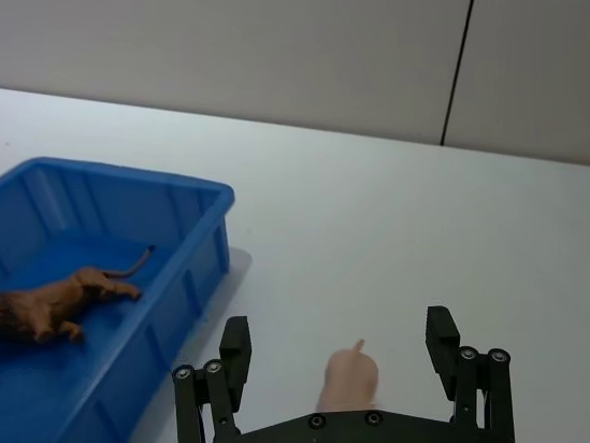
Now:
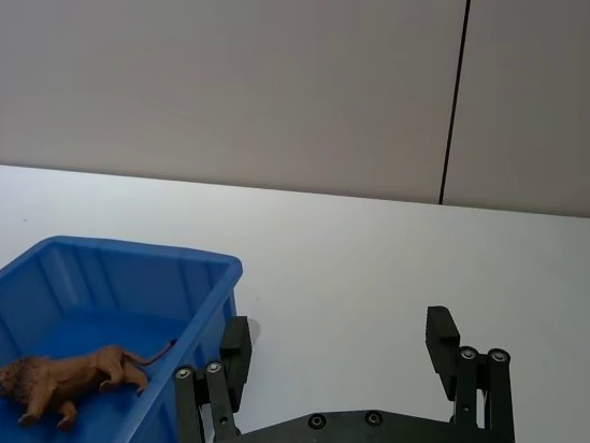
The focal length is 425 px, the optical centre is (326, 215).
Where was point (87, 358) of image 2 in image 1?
[70, 280]
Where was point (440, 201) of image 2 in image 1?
[441, 142]
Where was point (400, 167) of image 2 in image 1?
[401, 104]
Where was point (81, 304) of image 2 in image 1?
[68, 228]
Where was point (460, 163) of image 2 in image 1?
[464, 103]
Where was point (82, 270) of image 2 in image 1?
[68, 192]
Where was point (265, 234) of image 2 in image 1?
[259, 167]
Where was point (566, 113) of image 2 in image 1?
[581, 53]
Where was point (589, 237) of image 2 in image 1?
[588, 185]
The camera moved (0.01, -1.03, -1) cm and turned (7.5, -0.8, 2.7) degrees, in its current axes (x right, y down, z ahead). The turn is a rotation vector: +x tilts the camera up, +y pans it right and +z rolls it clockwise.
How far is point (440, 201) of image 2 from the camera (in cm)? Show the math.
In image 1: (441, 142)
Lens distortion: small
Without the rotation = (441, 142) rotated by (-7.5, 0.8, -2.7) degrees = (443, 193)
Disparity in y = 193 - 201 = -8 px, too small to triangulate
Estimated depth: about 55.0 cm
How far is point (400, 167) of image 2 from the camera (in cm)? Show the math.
In image 1: (401, 104)
Lens distortion: small
Without the rotation = (401, 104) rotated by (-7.5, 0.8, -2.7) degrees = (401, 158)
Disparity in y = 158 - 167 = -9 px, too small to triangulate
Estimated depth: about 53.6 cm
